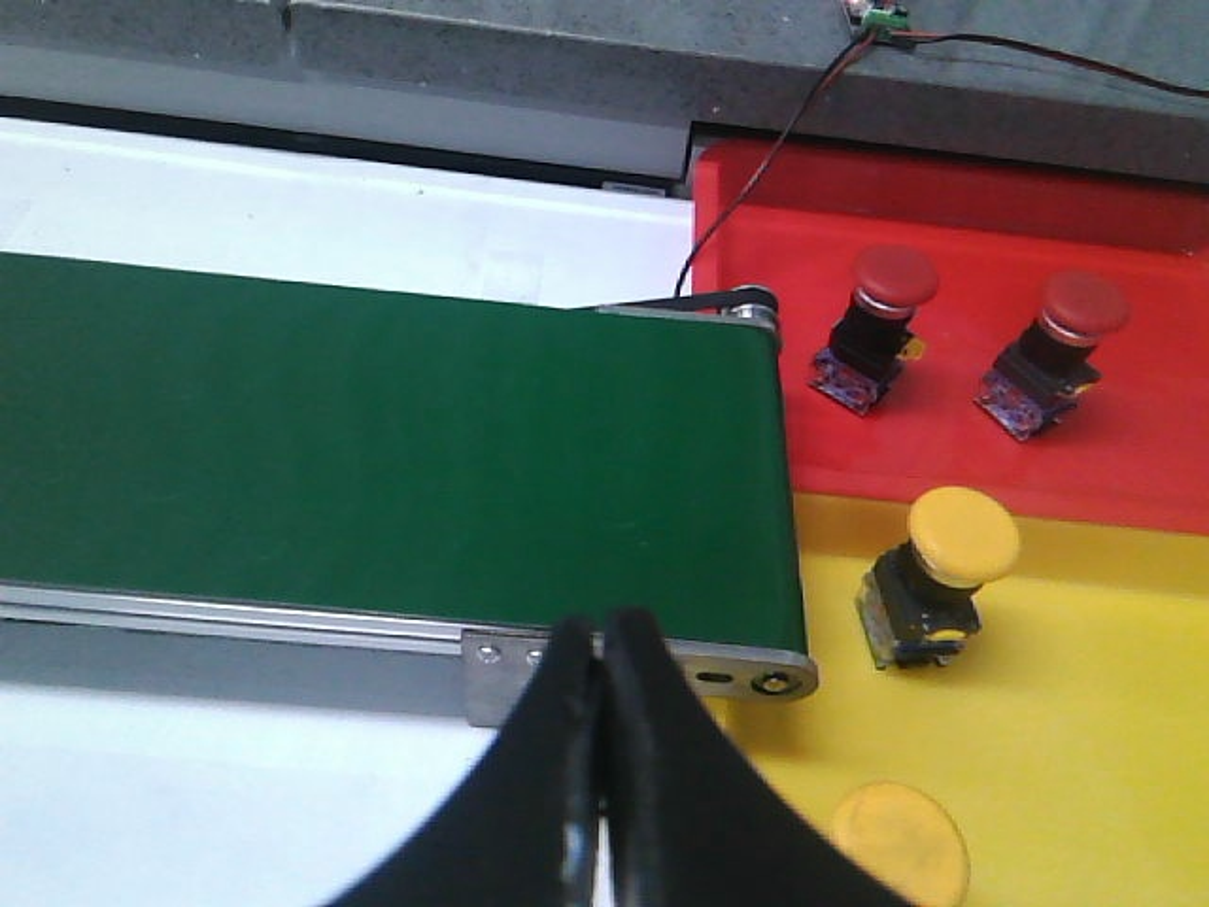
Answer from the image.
Jaw opening for the red button @ [896, 274] in metres?
0.035 m
Estimate how far the yellow tray @ [1060, 737] lies from the red button @ [896, 274] in the physical scene. I need it in metres.
0.195 m
